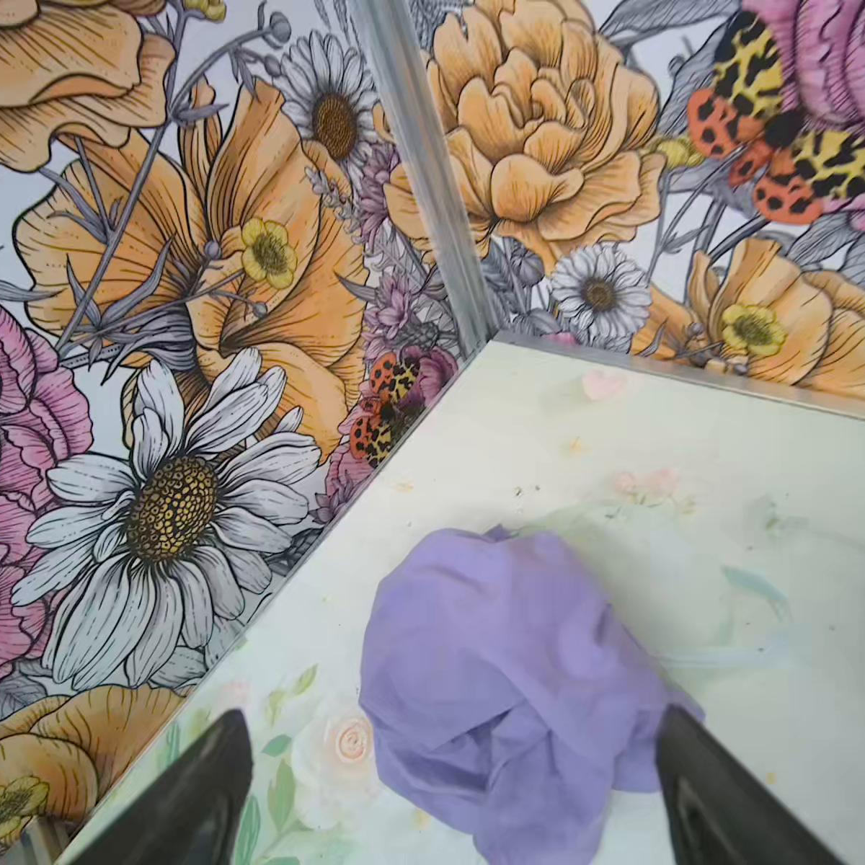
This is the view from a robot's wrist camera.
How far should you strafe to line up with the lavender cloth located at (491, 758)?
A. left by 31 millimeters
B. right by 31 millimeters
B
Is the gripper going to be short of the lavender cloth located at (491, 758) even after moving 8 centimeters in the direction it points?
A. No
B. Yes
B
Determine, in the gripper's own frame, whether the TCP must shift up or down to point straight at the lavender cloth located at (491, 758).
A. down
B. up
A
